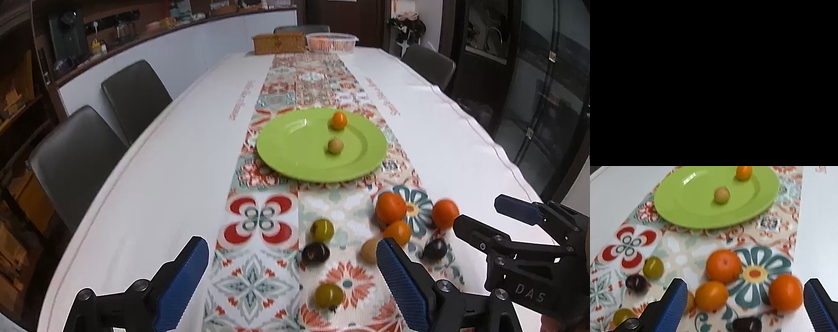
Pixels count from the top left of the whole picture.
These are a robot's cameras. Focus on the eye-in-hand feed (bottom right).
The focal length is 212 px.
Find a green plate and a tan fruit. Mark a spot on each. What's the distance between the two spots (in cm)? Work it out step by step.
Green plate: pixel (691, 200), depth ≈ 35.3 cm
Tan fruit: pixel (722, 195), depth ≈ 33.0 cm
Offset in the image plane ≈ 5.6 cm
Depth offset = 35.3 - 33.0 = 2.3 cm
Distance = √(offset in the image plane² + depth offset²) = √(5.6² + 2.3²) = 6.1 cm
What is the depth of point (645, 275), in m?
0.231
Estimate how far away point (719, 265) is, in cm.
22.1
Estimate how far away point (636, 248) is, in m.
0.283
